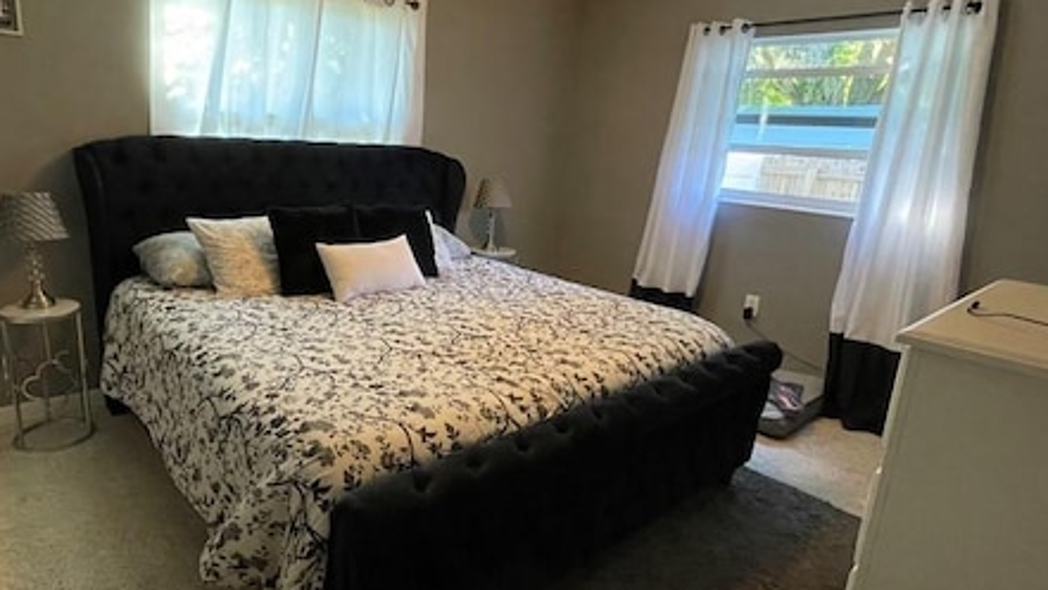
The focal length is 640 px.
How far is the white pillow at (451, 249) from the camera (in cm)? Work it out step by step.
Edges: (434, 224), (458, 265)
True size ≈ 25.9 cm
Size in the image = √((458 − 434)² + (265 − 224)²) = 48 px
Distance from the camera = focal length × true size / size in the image = 640 × 25.9 / 48 = 345.3 cm
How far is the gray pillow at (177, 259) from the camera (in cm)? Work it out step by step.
Edges: (137, 260), (206, 260)
True size ≈ 29.6 cm
Size in the image = 206 − 137 = 69 px
Distance from the camera = focal length × true size / size in the image = 640 × 29.6 / 69 = 274.6 cm
